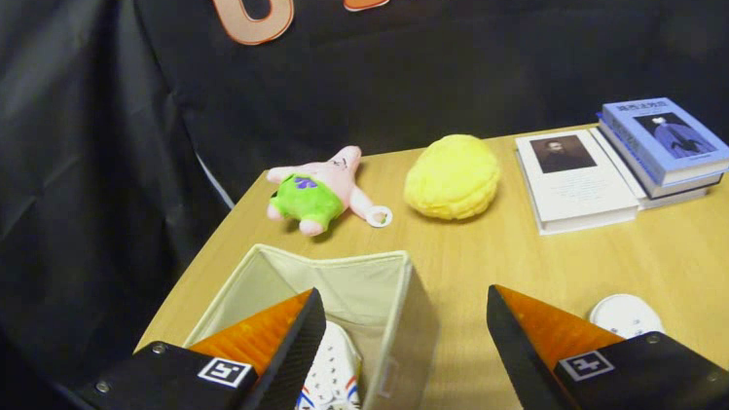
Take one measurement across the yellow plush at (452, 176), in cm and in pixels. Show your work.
Actual span ≈ 14.2 cm
Edge pixels: (407, 176), (498, 176)
Span in pixels = 498 − 407 = 91 px
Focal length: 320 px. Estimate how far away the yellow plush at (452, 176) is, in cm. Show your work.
Distance from the camera = focal length × actual span / span in pixels = 320 × 14.2 / 91 = 49.9 cm
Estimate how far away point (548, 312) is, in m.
0.107
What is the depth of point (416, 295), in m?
0.256
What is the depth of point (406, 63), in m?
0.746
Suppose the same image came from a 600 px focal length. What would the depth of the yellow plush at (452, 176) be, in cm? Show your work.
Distance from the camera = focal length × actual span / span in pixels = 600 × 14.2 / 91 = 93.6 cm
